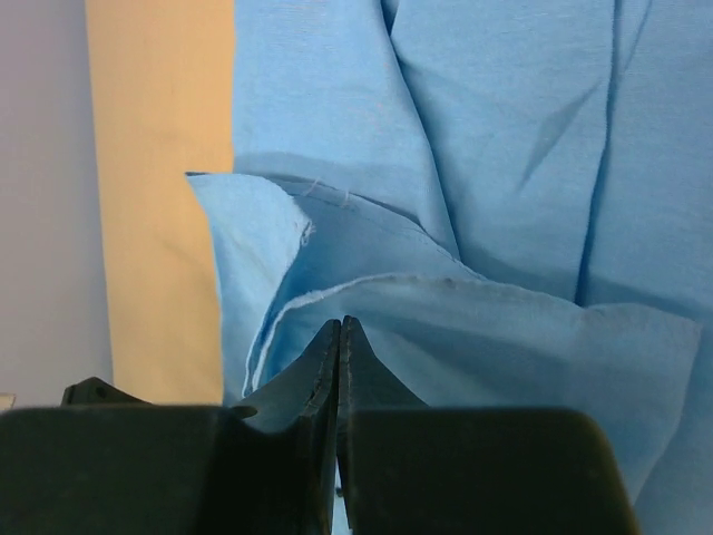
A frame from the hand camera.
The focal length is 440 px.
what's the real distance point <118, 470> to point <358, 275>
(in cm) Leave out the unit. 15.2
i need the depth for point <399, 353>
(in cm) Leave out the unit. 16.7
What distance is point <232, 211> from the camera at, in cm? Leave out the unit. 22.9
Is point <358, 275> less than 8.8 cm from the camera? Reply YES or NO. NO
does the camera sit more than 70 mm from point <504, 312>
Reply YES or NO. YES
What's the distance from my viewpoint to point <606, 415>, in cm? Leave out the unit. 12.2
